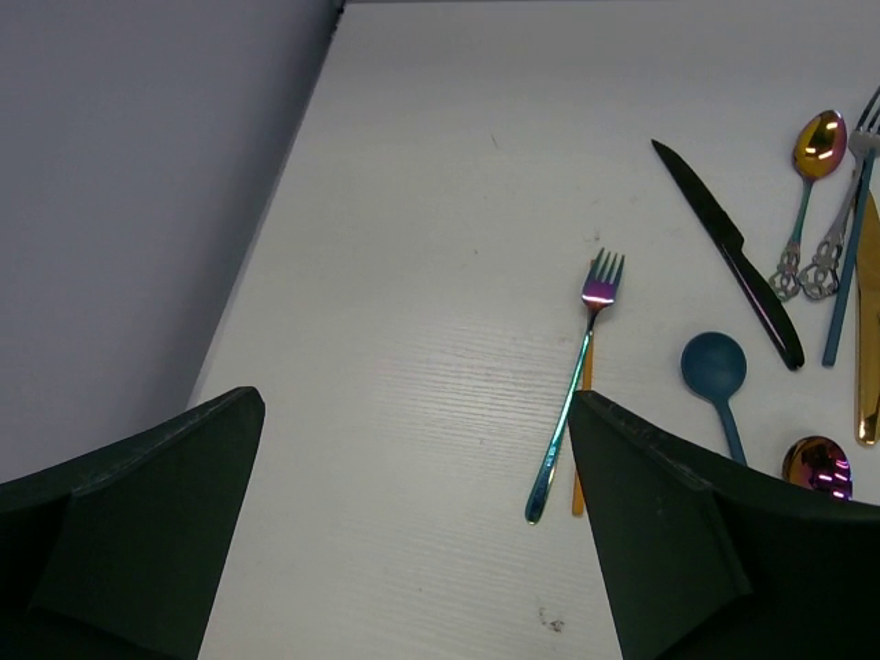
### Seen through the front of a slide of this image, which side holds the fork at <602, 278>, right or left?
right

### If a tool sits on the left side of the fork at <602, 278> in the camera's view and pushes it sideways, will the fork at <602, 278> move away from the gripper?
yes

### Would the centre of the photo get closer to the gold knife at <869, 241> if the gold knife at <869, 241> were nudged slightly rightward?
no

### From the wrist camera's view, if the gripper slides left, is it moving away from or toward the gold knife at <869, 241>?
away from

